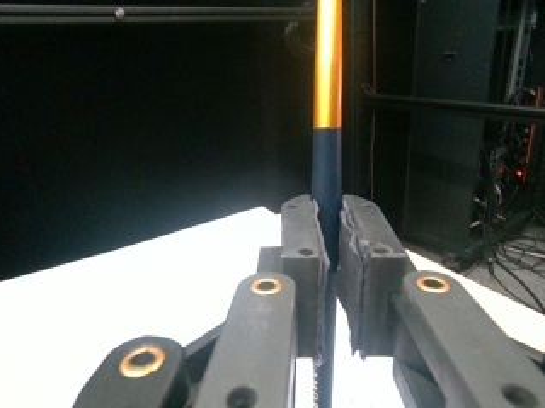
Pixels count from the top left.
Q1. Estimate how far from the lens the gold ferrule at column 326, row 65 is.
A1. 8.5 cm

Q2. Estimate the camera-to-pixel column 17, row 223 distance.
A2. 96.5 cm

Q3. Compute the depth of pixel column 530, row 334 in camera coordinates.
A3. 34.2 cm

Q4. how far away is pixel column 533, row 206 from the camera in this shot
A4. 178.5 cm

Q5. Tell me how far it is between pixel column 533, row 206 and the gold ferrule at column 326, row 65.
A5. 214.6 cm

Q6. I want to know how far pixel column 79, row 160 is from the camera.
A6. 100.0 cm

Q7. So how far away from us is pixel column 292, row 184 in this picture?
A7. 141.3 cm

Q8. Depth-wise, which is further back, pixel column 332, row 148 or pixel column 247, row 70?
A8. pixel column 247, row 70

